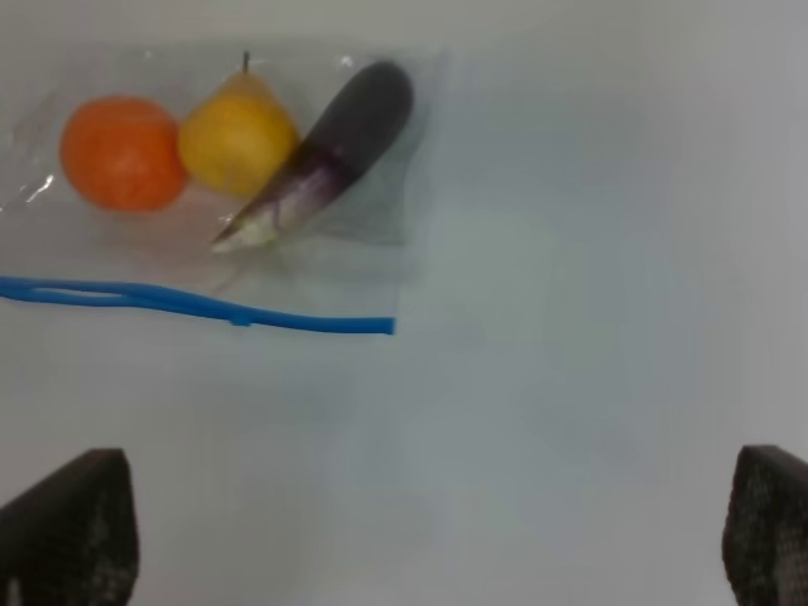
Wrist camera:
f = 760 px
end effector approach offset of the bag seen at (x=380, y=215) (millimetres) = 385
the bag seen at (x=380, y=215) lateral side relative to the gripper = left
